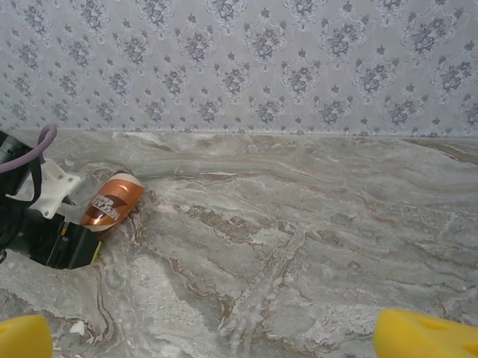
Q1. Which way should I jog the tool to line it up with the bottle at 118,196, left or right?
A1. That's left.

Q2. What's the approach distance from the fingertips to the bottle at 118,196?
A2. Looks like 39.6 centimeters.

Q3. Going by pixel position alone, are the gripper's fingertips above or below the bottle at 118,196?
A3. The gripper's fingertips appear below the bottle at 118,196 in the frame.

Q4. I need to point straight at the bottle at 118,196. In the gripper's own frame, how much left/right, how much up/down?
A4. Go 13.9 centimeters left and 13.6 centimeters down.

